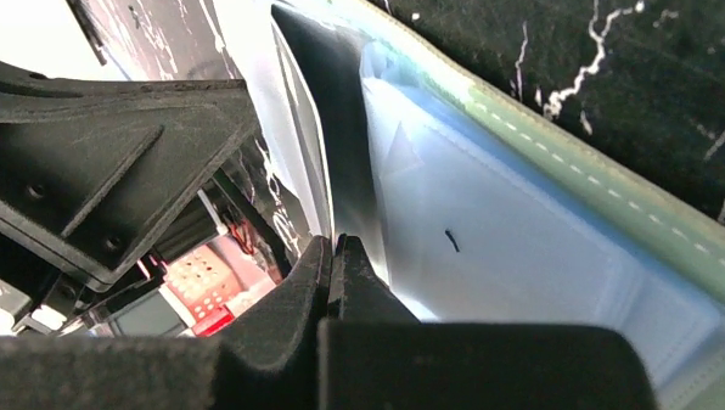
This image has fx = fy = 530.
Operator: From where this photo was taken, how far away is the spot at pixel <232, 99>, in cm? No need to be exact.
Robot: 18 centimeters
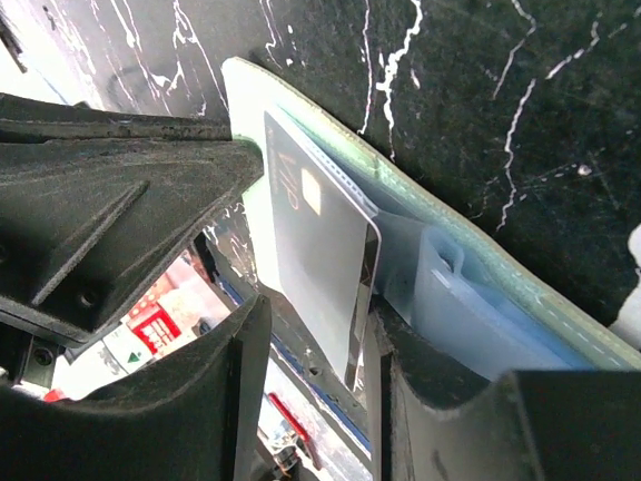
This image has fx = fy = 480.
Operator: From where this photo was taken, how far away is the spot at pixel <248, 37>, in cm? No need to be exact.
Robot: 13 centimeters
